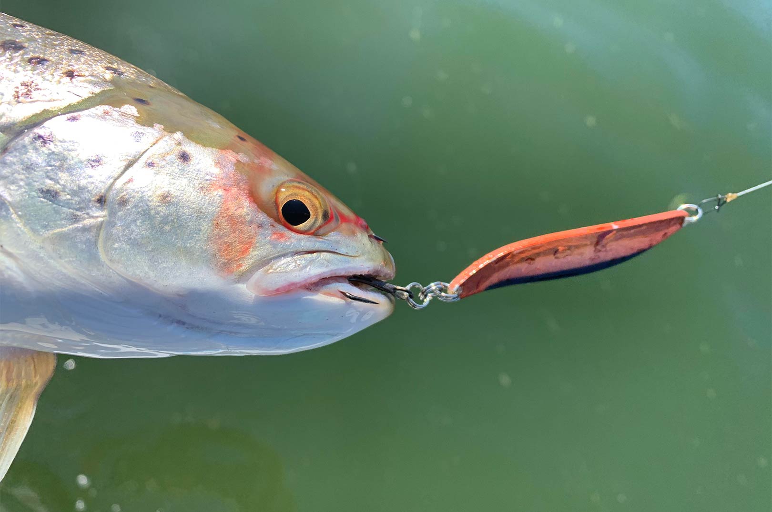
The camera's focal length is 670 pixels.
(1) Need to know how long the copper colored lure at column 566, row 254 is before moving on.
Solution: ~70 mm
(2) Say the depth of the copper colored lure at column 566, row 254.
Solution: ~190 mm
